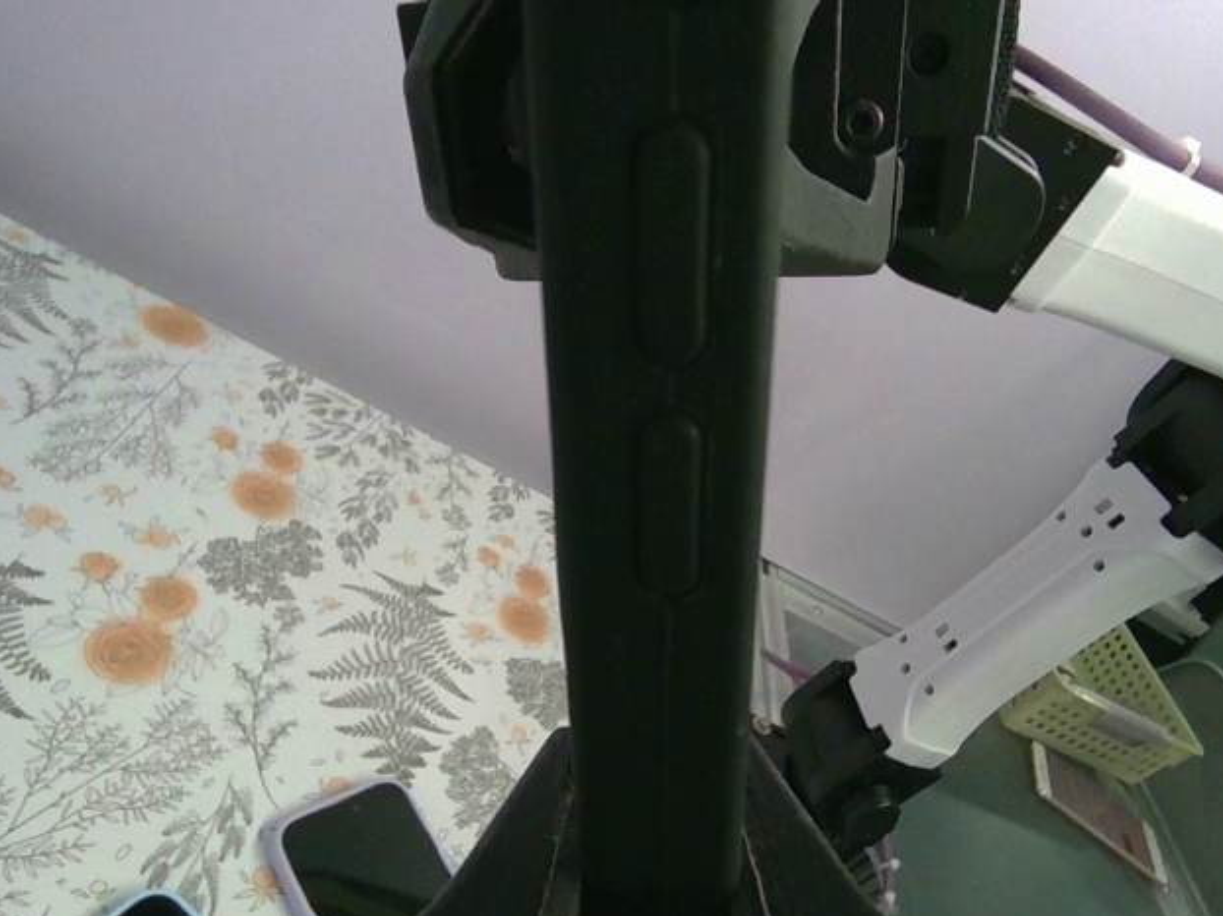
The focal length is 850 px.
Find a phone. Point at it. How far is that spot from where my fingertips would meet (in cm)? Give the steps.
Where the fingertips would meet: at (657, 777), depth ≈ 9.5 cm
Phone: at (356, 856), depth ≈ 41.6 cm
Ahead = object depth - fingertip depth = 41.6 - 9.5 = 32.1 cm
Right of the fingertips ≈ -14.1 cm
Down from the fingertips ≈ 15.6 cm
Total distance = √(ahead² + right² + down²) = √(32.1² + (-14.1)² + 15.6²) = 38.4 cm
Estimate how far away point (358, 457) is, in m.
0.642
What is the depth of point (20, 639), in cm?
41.3
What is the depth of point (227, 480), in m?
0.556
